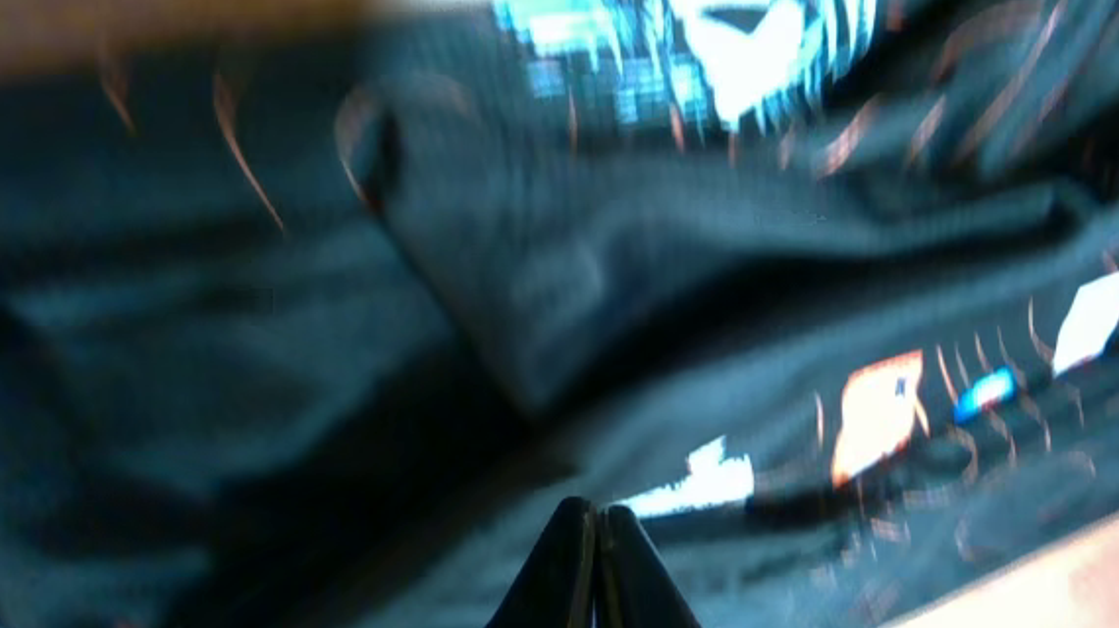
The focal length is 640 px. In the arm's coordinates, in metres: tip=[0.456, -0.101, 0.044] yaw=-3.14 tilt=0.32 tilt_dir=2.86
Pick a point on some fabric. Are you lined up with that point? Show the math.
Fabric: at (303, 409)
Going straight down, the gripper lands at: (532, 369)
Error right in the picture: about -0.044 m
Error up in the picture: about 0.000 m
Picture right, in the arm's axes = (cos(yaw), sin(yaw)) = (cos(-3.14), sin(-3.14)) = (-1.000, -0.002)
Picture up, in the arm's axes = (-sin(yaw), cos(yaw)) = (0.002, -1.000)
Move = error right * picture right + error up * picture up = -0.044 * (-1.000, -0.002) + 0.000 * (0.002, -1.000) = (0.044, 0.000) m
Target = tip + move = (0.456, -0.101) + (0.044, 0.000) = (0.500, -0.101) m
Length of the move = sqrt(0.044^2 + 0.000^2) = 0.044 m
Lined up (within 0.02 m)? 0.044 >= 0.02, so no
